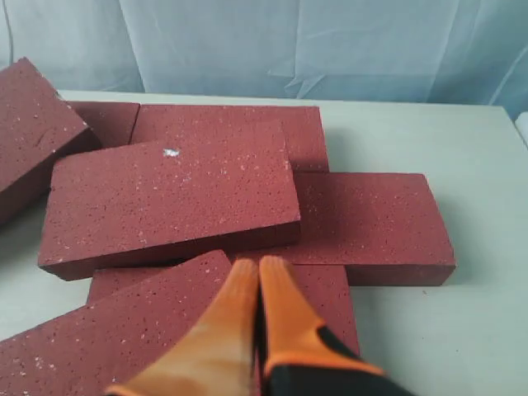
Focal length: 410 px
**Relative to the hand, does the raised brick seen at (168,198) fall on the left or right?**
Left

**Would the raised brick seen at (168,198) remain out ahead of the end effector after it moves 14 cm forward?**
Yes

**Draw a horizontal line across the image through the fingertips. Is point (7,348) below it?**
Yes

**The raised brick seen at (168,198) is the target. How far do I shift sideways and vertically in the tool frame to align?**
Left: 8.5 cm and down: 7.8 cm

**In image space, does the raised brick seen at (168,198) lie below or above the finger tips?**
Above

